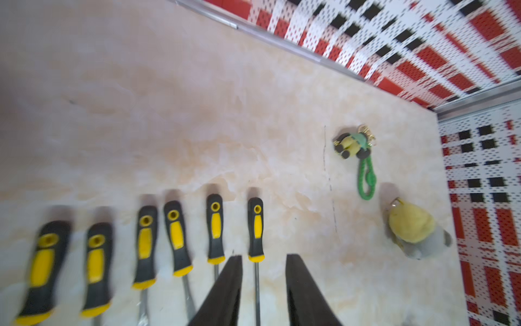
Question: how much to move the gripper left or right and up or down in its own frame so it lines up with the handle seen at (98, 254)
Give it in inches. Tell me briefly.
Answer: Go 4.9 inches left and 1.3 inches down.

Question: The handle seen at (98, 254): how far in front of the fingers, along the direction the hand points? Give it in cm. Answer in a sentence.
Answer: Counting only the direction the gripper points, the handle seen at (98, 254) is ahead of the jaw tips by 3.1 centimetres.

